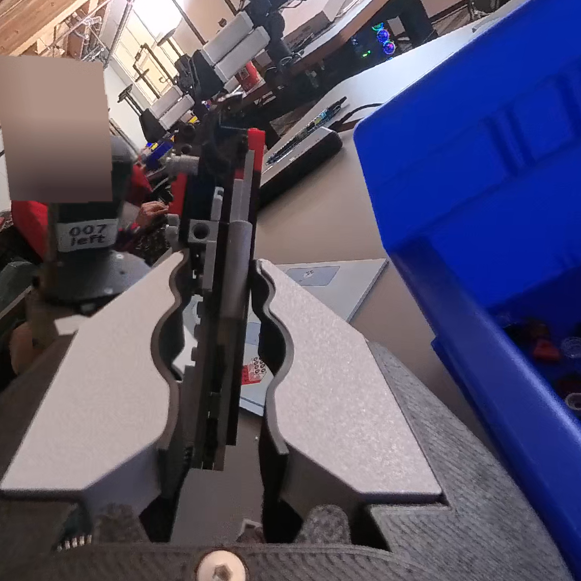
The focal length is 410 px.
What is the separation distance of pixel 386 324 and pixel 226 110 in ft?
0.469

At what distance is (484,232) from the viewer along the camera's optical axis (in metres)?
0.186

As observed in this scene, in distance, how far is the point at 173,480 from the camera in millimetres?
74

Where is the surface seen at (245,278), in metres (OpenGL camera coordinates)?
(-0.016, 0.004, -0.134)

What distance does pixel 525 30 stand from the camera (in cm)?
15.4

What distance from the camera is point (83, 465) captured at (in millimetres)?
61

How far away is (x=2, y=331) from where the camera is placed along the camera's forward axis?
1.703m

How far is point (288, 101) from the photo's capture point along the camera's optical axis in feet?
4.624

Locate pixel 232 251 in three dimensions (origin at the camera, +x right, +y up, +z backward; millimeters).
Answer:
(-20, 13, -133)

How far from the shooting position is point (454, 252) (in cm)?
19.0

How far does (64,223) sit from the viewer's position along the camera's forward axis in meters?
0.234

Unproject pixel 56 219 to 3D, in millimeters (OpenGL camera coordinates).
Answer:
(-143, 43, -229)

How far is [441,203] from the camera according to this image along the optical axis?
181 mm

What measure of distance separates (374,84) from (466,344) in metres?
0.544

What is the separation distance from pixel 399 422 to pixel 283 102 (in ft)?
4.989
